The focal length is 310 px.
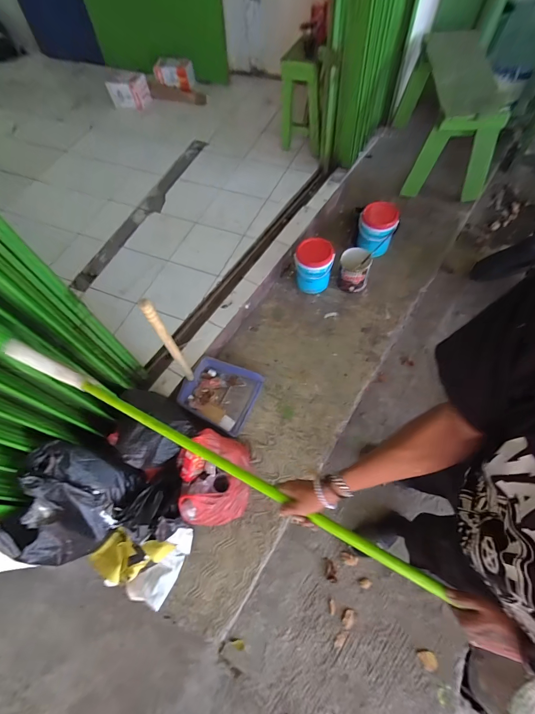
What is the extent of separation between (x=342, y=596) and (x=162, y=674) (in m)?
0.67

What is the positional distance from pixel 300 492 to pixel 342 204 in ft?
5.83

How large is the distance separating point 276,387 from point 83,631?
3.771ft

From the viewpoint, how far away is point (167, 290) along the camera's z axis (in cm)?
155.5

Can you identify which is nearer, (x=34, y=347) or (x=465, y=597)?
(x=465, y=597)

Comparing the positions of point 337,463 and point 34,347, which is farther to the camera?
point 337,463

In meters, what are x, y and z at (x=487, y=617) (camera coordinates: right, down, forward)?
(0.325, 0.385, 0.410)

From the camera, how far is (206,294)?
1626 mm

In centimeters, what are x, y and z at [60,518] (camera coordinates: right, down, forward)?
(-60.5, 48.1, 88.1)

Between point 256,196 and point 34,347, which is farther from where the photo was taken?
point 256,196

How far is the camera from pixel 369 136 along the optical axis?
7.072 ft

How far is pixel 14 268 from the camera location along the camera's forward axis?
821 millimetres

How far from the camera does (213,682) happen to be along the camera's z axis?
93.9 cm

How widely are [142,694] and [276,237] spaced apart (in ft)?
6.63

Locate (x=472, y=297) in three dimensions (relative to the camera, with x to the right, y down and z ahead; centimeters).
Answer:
(106.6, -28.8, 165.7)

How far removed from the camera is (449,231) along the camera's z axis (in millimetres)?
1767

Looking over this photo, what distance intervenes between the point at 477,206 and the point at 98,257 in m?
2.09

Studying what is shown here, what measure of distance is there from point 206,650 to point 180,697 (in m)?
0.15

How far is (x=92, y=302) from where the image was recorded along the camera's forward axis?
1.64 metres

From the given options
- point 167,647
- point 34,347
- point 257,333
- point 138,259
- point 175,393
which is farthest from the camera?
point 138,259

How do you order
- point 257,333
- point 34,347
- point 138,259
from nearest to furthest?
point 34,347, point 257,333, point 138,259

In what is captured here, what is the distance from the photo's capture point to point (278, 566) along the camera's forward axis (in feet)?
3.61

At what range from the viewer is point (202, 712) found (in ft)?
2.95
